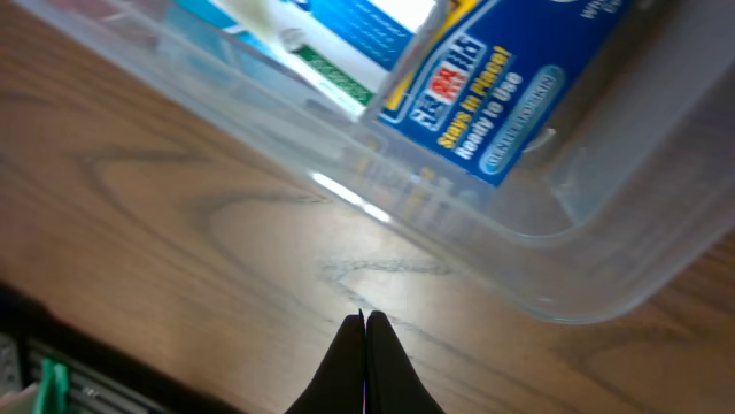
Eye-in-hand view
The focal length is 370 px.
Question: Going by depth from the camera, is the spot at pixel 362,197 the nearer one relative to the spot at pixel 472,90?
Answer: No

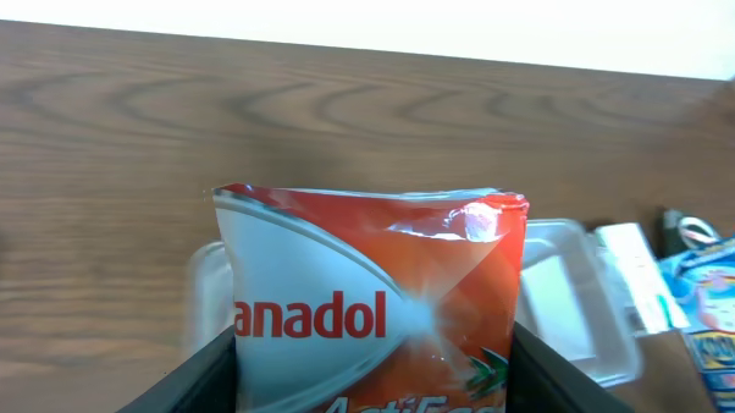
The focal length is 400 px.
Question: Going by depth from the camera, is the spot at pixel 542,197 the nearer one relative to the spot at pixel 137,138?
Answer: No

